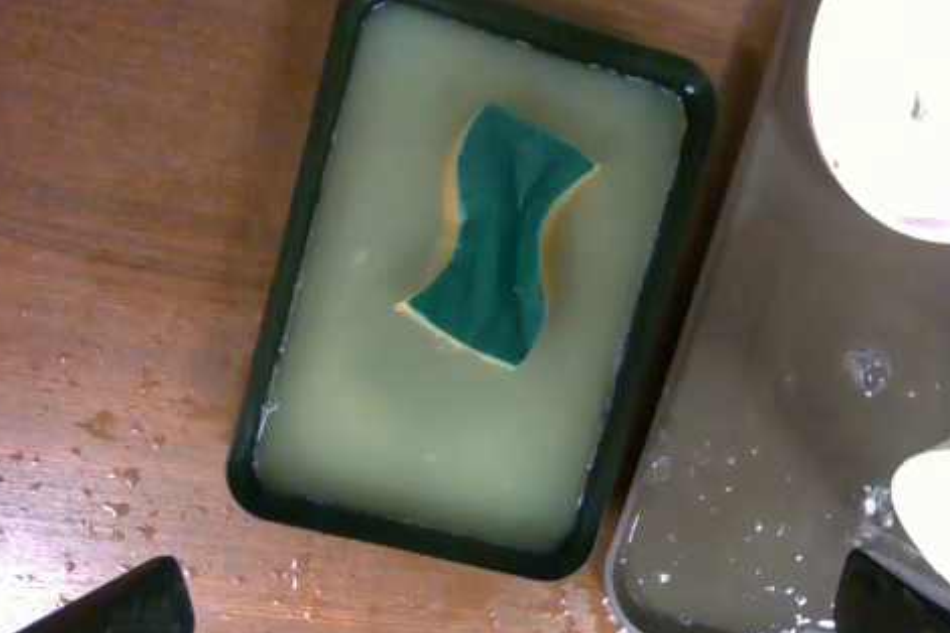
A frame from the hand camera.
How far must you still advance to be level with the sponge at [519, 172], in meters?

0.271 m.

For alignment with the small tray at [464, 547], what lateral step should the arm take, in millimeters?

That's 31 mm left.

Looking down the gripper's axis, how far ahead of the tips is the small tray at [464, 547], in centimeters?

About 21.1 cm.

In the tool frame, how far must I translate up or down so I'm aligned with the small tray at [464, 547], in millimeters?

Move 184 mm down.

